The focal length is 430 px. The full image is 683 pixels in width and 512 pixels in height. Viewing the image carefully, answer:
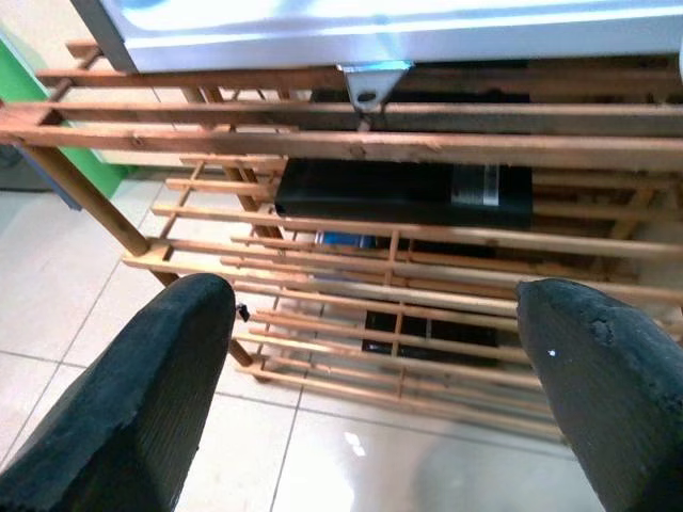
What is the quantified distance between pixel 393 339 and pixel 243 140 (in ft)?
1.366

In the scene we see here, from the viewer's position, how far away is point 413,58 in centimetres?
27.6

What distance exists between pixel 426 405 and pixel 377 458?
0.419ft

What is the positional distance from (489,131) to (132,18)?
9.85 inches

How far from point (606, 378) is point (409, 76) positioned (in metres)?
0.261

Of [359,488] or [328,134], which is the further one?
[359,488]

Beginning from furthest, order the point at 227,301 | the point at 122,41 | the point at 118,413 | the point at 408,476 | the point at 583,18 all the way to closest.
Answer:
1. the point at 408,476
2. the point at 122,41
3. the point at 583,18
4. the point at 227,301
5. the point at 118,413

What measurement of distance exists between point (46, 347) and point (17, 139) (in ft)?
2.762

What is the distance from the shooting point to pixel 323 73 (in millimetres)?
300

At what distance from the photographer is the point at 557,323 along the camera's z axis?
8.3cm

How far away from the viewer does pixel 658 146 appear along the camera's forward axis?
224mm

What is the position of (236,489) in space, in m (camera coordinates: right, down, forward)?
(-0.185, 0.432, 0.779)

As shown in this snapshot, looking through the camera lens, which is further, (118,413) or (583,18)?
(583,18)

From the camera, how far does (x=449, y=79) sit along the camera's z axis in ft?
0.935

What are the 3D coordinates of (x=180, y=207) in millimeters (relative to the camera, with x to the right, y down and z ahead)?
(-203, -55, 555)

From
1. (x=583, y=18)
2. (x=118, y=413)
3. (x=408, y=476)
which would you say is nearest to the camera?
(x=118, y=413)

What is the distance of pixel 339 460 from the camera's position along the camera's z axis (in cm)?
77.7

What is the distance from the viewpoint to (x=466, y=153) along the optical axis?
0.819 feet

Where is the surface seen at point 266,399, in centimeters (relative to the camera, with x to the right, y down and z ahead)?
(-14.3, 29.4, 84.9)

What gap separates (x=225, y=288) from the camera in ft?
0.307

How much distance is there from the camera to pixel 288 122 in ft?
0.977

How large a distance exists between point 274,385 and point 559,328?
32.94 inches

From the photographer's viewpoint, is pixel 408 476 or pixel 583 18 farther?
pixel 408 476
